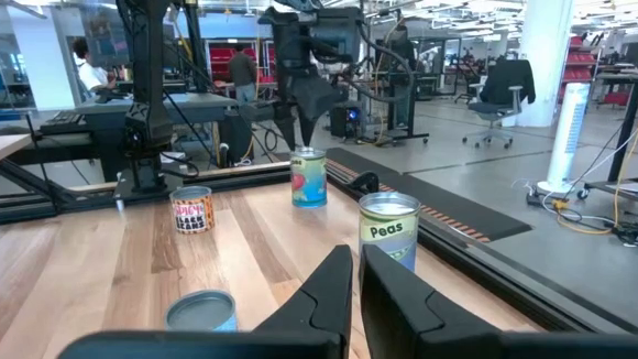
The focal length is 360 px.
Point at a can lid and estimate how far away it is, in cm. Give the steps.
Location: (392, 204)
Edges: (360, 204), (419, 204)
Apparent size = 419 − 360 = 59 px
Actual size ≈ 6.7 cm
Distance from the camera = focal length × actual size / apparent size = 360 × 6.7 / 59 = 40.9 cm
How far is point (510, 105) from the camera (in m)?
4.379
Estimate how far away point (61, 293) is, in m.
0.420
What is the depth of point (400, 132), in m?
4.794
